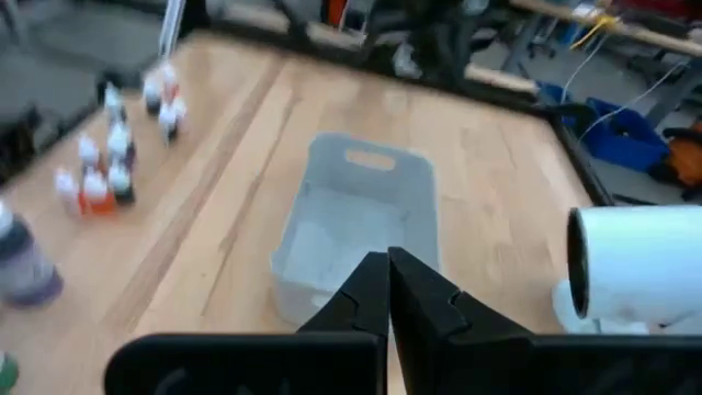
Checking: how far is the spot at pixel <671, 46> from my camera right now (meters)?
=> Approx. 2.025 m.
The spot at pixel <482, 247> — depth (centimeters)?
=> Approx. 43.5 cm.
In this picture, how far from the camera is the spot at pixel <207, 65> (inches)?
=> Approx. 23.5 in.
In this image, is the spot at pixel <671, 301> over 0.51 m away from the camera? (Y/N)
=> N.
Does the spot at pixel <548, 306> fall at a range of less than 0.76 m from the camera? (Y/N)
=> Y.
